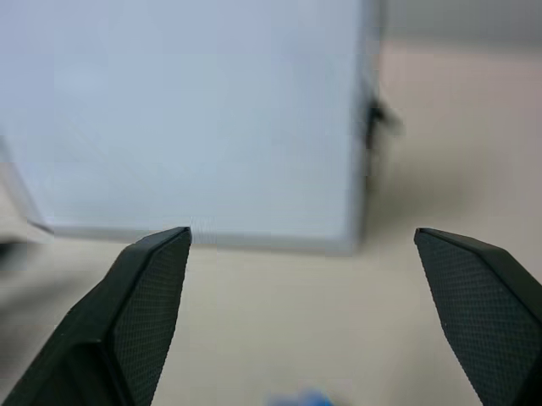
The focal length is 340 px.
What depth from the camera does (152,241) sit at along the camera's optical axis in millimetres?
82

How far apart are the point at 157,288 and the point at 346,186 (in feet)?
0.540

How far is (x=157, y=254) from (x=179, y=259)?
0.018m

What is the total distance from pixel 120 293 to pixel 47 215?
0.249 m

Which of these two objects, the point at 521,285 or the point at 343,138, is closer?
the point at 521,285

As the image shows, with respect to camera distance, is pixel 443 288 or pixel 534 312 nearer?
pixel 534 312

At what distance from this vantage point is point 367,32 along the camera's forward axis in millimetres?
171

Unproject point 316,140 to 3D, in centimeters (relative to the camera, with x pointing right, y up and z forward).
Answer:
(3.0, 3.8, 20.4)

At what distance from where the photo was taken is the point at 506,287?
0.211 feet

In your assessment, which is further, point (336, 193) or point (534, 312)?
point (336, 193)

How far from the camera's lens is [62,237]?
0.261m

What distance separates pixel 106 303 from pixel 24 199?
0.837 ft

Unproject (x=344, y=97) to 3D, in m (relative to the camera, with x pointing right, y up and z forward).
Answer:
(0.044, 0.060, 0.189)

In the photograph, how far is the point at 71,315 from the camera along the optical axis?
6.0cm

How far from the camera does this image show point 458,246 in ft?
0.262

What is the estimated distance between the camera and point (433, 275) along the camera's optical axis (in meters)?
0.091

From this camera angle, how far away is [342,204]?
0.224m

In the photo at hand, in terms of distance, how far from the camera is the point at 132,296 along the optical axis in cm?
6.2

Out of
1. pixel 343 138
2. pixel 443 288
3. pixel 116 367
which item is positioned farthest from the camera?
pixel 343 138

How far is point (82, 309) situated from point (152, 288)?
0.047 feet

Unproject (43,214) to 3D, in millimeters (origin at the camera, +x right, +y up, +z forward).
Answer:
(-177, -9, 263)

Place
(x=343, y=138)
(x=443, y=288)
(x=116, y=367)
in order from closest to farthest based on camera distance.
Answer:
(x=116, y=367), (x=443, y=288), (x=343, y=138)
